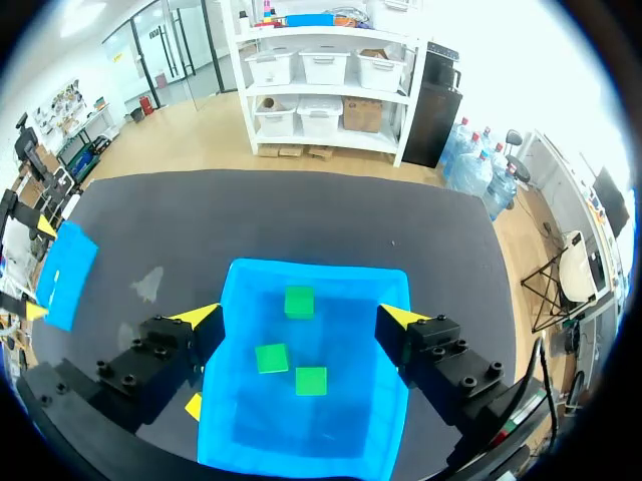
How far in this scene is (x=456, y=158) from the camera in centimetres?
109.1

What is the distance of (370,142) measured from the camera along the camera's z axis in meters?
1.345

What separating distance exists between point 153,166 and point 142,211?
1888mm

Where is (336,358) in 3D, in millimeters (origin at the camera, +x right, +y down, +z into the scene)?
(30, 134, 199)

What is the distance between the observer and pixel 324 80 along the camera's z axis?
1.040 m

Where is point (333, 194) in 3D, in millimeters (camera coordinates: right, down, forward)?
(40, -62, 332)

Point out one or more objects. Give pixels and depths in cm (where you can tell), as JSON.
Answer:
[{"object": "green cubes", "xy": [272, 356], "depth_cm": 17.9}, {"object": "yellow cube", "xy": [194, 406]}]

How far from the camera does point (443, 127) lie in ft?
3.663

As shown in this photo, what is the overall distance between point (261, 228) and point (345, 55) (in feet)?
3.883

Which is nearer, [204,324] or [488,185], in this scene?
[204,324]

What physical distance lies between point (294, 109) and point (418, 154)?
0.949m

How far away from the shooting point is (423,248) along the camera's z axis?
0.271 m

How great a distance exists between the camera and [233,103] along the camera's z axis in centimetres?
225.5

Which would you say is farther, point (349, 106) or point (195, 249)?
point (349, 106)

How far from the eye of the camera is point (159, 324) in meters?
0.067

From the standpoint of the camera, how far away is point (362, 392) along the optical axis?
173 millimetres

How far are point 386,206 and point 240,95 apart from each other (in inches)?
53.46

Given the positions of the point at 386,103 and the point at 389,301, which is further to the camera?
the point at 386,103
